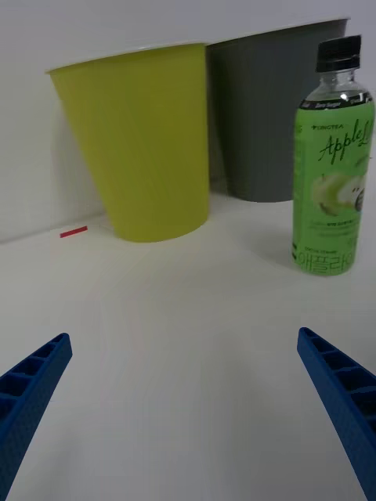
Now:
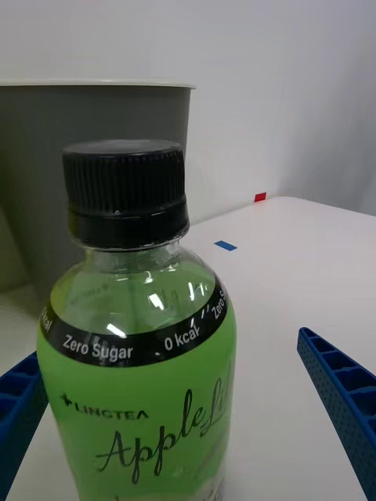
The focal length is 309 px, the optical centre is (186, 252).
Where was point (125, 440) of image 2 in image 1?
[333, 139]
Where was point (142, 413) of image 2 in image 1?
[341, 126]
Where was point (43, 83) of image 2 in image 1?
[265, 31]
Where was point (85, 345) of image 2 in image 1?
[324, 104]
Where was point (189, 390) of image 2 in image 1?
[357, 119]
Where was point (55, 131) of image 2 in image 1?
[266, 59]
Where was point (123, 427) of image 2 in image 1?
[333, 132]
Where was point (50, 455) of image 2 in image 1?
[257, 236]
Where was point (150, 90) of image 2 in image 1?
[324, 24]
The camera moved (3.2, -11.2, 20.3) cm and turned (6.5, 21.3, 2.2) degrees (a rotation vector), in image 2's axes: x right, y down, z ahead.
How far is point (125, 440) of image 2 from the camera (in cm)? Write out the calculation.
Match in image 1: (333, 139)
Lens distortion: small
Without the rotation = (333, 139) rotated by (-6.5, -21.3, -2.2) degrees = (203, 183)
Shift in y = 183 - 440 = -257 px
Pixels from centre = 183 - 252 = -69 px
Depth = (focal length * move down - pixels from centre * move ahead) / shift = (309 * (-11.2) - (-69) * 20.3) / (-257) = (-3460.8 - (-1400.7)) / (-257) = -2060.1 / (-257) = 8.0 cm
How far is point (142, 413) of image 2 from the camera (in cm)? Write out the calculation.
Match in image 1: (341, 126)
Lens distortion: small
Without the rotation = (341, 126) rotated by (-6.5, -21.3, -2.2) degrees = (208, 173)
Shift in y = 173 - 413 = -240 px
Pixels from centre = 173 - 252 = -79 px
Depth = (focal length * move down - pixels from centre * move ahead) / shift = (309 * (-11.2) - (-79) * 20.3) / (-240) = (-3460.8 - (-1603.7)) / (-240) = -1857.1 / (-240) = 7.7 cm
